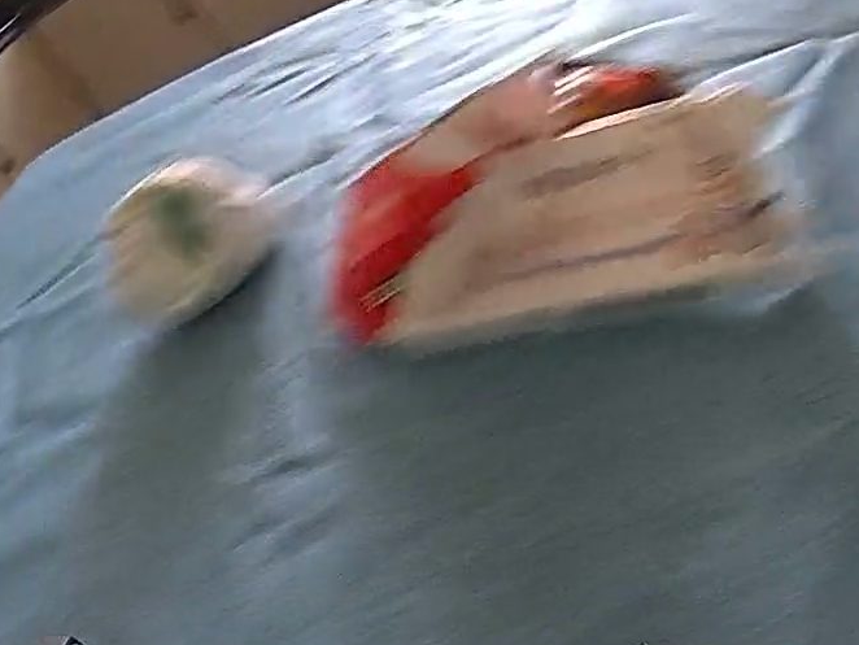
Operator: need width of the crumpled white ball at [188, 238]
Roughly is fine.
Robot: About 73 millimeters
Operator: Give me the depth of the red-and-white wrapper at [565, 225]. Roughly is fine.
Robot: About 200 millimeters
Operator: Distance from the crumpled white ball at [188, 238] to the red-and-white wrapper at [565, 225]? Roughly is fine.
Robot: About 150 millimeters
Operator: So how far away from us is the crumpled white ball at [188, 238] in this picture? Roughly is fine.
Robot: About 291 millimeters
